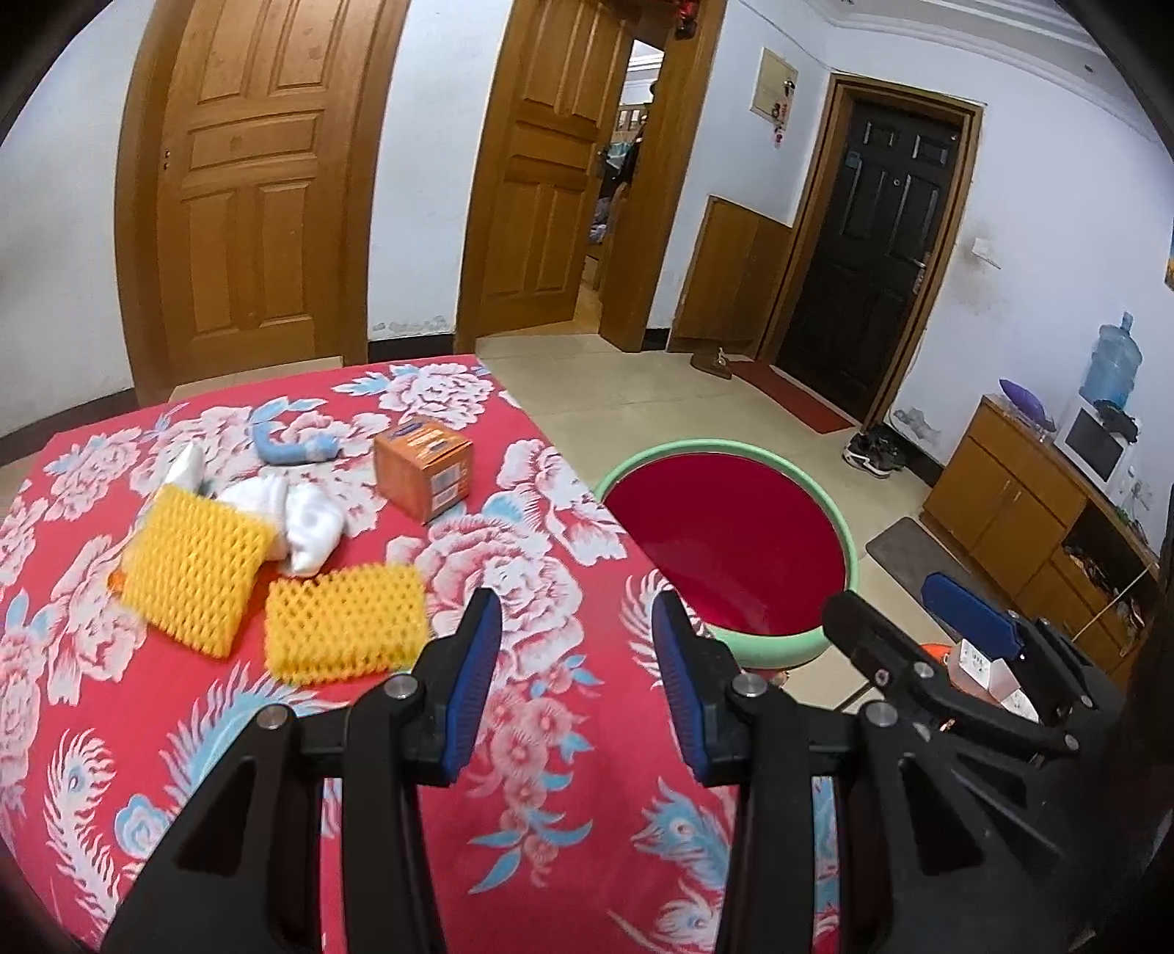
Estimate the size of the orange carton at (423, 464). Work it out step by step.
Physical size ~ 6.1 cm
Opposite edges: (398, 425), (451, 507)
Size in pixels = sqrt((451 - 398)**2 + (507 - 425)**2) = 98 px
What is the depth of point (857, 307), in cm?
203.0
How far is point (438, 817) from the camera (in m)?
0.135
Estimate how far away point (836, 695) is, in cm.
80.4
